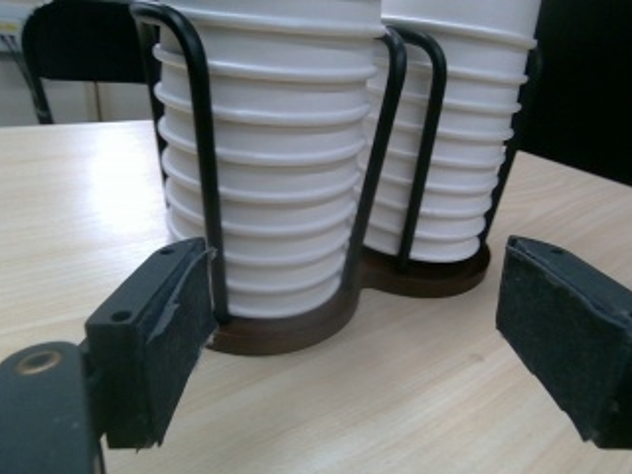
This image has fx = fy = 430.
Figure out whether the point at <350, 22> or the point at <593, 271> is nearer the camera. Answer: The point at <593, 271>
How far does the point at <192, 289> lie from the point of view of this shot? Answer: 0.09 metres
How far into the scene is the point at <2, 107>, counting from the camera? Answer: 1.24 metres
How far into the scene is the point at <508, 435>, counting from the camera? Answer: 0.16 metres
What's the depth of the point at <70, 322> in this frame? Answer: 0.19 metres
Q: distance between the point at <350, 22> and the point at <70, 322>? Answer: 0.17 metres
